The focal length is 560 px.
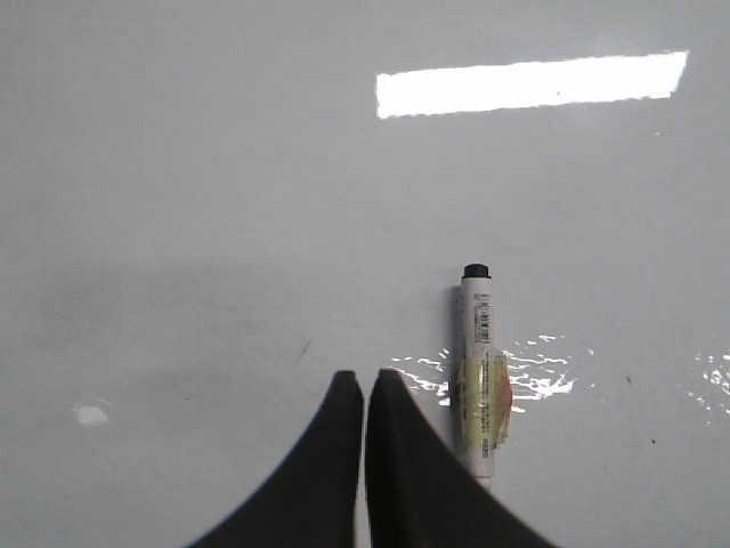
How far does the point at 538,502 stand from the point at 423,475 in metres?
0.27

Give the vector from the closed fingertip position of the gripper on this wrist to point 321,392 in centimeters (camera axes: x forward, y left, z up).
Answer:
(19.3, 2.4, -4.4)

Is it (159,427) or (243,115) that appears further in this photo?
(243,115)

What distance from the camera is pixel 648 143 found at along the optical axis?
333mm

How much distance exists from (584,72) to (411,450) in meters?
0.31

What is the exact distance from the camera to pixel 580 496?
305 millimetres

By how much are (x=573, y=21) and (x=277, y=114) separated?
0.611ft

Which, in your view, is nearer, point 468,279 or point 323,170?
point 468,279

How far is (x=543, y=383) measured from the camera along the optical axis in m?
0.31

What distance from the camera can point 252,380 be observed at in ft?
1.01

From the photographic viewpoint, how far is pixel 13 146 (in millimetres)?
323

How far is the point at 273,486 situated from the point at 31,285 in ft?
0.97

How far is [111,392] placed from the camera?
0.31 meters

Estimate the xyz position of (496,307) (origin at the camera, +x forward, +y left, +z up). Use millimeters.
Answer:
(318, -74, -32)

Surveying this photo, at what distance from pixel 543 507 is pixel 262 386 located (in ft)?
0.54

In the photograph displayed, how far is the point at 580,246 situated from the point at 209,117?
0.23 metres

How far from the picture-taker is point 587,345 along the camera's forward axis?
316 mm

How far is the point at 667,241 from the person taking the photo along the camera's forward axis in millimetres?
325

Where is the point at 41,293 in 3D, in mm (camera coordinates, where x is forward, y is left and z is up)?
(313, 179, -24)

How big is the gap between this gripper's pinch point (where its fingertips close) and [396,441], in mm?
32

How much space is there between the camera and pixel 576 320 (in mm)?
318

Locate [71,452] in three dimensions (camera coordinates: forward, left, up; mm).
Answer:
(303, 157, -107)

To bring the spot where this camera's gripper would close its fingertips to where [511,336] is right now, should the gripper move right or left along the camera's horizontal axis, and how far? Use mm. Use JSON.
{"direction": "right", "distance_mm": 82}

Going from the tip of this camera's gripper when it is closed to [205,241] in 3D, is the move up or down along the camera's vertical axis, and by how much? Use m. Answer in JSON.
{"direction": "up", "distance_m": 0.039}

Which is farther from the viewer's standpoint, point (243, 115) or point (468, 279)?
point (243, 115)
